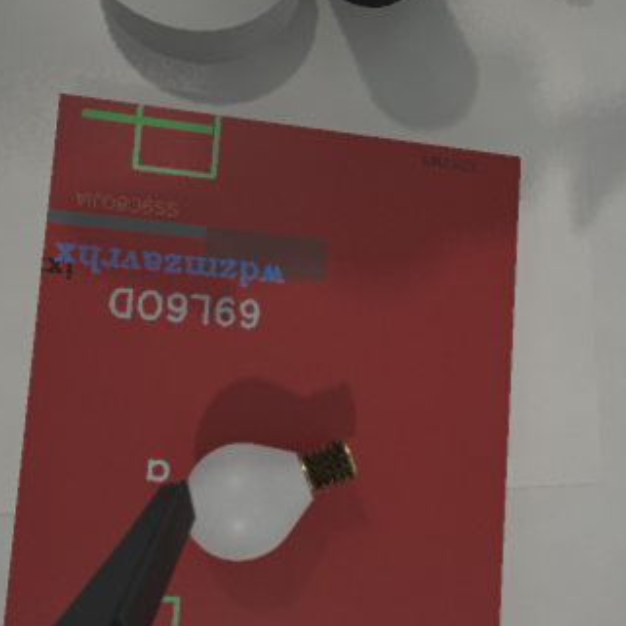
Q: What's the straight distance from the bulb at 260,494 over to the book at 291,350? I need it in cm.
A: About 5.1 cm
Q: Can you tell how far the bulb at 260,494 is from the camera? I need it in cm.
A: About 15.9 cm
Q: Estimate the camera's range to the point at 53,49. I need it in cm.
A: About 21.8 cm
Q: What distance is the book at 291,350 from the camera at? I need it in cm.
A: About 19.6 cm
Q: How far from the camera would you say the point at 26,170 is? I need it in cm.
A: About 21.1 cm
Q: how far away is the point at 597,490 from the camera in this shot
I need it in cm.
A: About 20.9 cm
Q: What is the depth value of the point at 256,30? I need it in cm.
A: About 21.1 cm
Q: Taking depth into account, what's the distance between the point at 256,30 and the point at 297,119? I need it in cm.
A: About 2.9 cm
